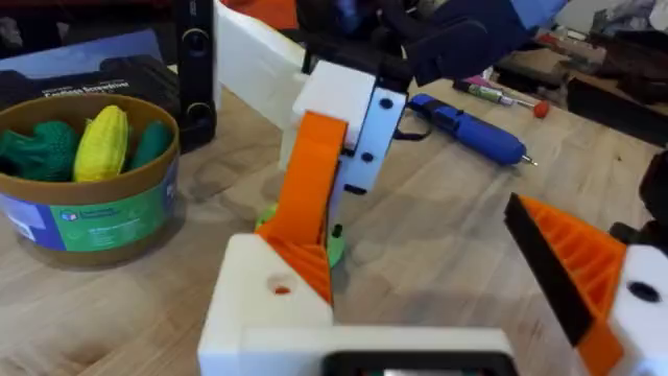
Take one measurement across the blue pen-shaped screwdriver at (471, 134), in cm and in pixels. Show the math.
True span ≈ 4.2 cm
Opposite edges: (466, 144), (480, 120)
Span in the image = √((480 - 466)² + (144 - 120)²) = 28 px
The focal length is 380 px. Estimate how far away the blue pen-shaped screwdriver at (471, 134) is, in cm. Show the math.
Depth = focal length · true span / span in the image = 380 · 4.2 / 28 = 57.0 cm
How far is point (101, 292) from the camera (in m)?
0.303
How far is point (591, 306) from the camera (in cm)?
11.8
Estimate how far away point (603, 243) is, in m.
0.132
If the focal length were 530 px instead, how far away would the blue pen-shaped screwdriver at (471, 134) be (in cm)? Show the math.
Depth = focal length · true span / span in the image = 530 · 4.2 / 28 = 79.5 cm
